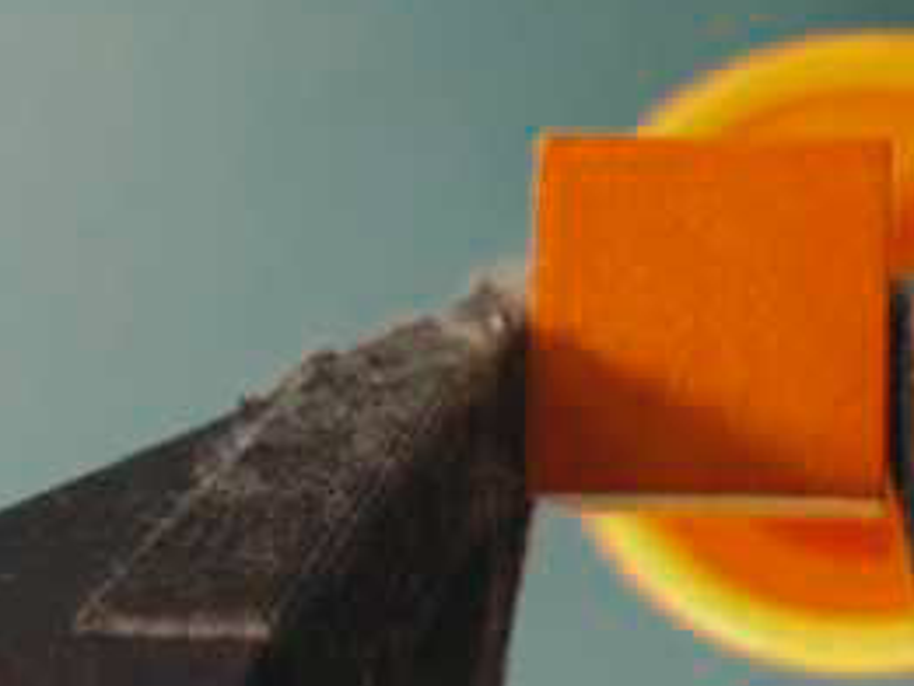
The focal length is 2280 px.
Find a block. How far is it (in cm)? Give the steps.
Pixel: (705, 271)
Edge pixels: (706, 503), (712, 142)
Apparent span = sqrt((712 - 706)^2 + (503 - 142)^2) = 361 px
Physical span ≈ 2.5 cm
Distance from the camera = focal length * physical span / apparent span = 2280 * 2.5 / 361 = 15.8 cm
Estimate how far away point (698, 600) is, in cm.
21.1
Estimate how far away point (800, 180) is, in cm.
15.8
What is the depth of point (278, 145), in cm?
27.5
